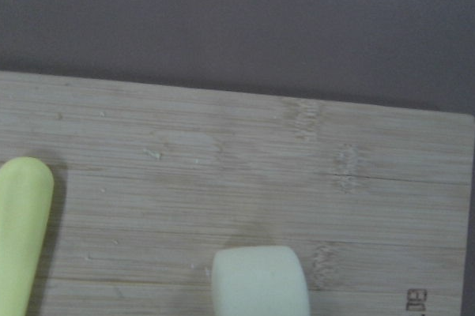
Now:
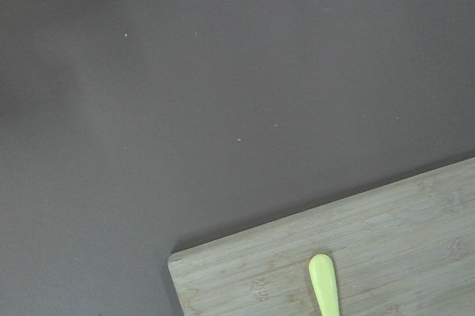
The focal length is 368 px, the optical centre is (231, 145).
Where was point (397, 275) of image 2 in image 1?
[185, 271]
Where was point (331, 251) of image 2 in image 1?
[65, 167]
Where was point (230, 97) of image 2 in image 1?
out of view
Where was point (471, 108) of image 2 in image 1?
[430, 26]
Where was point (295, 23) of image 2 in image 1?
out of view
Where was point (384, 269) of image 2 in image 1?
[162, 249]
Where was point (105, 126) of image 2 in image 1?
out of view
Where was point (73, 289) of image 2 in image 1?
out of view
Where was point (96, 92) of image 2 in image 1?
out of view
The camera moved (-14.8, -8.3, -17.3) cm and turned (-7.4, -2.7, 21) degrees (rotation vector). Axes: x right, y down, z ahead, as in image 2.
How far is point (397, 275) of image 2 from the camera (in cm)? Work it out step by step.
Same point in image 1: (185, 271)
Lens distortion: small
Without the rotation = (185, 271) rotated by (7.4, 2.7, -21) degrees = (241, 225)
Shift in x = 241 - 397 = -156 px
Pixels from centre = 241 - 231 = 10 px
Depth = (focal length * move right - pixels from centre * move ahead) / shift = (368 * (-14.8) - 10 * (-17.3)) / (-156) = (-5446.4 - (-173)) / (-156) = -5273.4 / (-156) = 33.8 cm
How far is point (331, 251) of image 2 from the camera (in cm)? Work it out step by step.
Same point in image 1: (65, 167)
Lens distortion: small
Without the rotation = (65, 167) rotated by (7.4, 2.7, -21) degrees = (96, 174)
Shift in x = 96 - 331 = -235 px
Pixels from centre = 96 - 231 = -135 px
Depth = (focal length * move right - pixels from centre * move ahead) / shift = (368 * (-14.8) - (-135) * (-17.3)) / (-235) = (-5446.4 - 2335.5) / (-235) = -7781.9 / (-235) = 33.1 cm
